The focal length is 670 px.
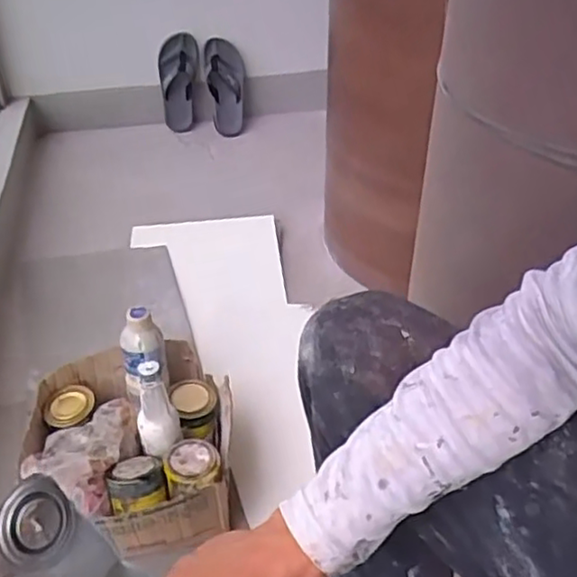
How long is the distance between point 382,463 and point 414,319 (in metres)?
0.13

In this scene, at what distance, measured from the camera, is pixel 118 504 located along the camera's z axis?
0.81 m

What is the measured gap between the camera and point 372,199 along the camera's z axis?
117.6 cm

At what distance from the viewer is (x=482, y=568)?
0.47 meters

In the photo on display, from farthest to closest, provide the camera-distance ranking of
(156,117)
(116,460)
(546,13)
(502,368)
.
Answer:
(156,117) > (116,460) > (546,13) > (502,368)

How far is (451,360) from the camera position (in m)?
0.43

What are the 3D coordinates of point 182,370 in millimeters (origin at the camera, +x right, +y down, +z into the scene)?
(-157, 122, 982)

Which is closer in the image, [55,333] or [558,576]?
[558,576]

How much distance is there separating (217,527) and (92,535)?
1.054 ft

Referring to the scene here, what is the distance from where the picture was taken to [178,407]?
3.063 ft

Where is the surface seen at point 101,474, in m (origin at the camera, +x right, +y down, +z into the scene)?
(-0.232, 0.231, 0.819)

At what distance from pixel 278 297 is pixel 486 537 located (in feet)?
3.46

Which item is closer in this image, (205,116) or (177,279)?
(177,279)

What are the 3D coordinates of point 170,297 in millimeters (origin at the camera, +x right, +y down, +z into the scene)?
(-229, 17, 1296)

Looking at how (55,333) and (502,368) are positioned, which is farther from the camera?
(55,333)

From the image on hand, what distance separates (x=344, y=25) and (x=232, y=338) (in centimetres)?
67.6

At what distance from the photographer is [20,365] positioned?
1.07 meters

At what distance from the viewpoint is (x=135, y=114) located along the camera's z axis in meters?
1.91

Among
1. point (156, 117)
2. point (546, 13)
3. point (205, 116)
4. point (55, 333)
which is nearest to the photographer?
point (546, 13)

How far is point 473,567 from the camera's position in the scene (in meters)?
0.49

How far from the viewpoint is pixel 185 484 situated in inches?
32.84

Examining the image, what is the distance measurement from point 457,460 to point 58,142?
62.08 inches

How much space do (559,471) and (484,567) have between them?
0.294ft
